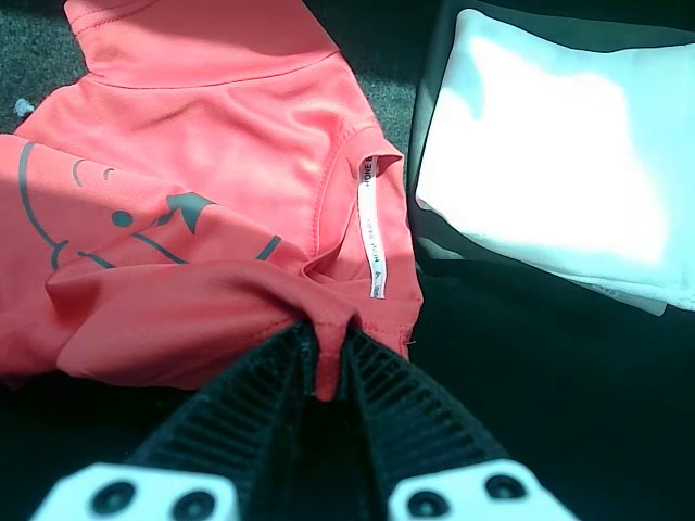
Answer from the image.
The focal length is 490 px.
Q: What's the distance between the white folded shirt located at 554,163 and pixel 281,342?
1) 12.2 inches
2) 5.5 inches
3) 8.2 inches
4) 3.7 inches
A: 3
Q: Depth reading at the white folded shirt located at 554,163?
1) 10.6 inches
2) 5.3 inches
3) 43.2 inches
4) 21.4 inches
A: 1
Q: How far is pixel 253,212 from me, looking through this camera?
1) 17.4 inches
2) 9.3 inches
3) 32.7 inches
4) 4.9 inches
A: 2
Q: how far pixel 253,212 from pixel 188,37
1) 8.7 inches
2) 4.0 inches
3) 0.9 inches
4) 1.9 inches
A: 2
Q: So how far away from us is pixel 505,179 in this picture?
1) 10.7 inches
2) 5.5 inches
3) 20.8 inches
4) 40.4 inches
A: 1
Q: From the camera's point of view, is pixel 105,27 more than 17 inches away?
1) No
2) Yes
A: 1
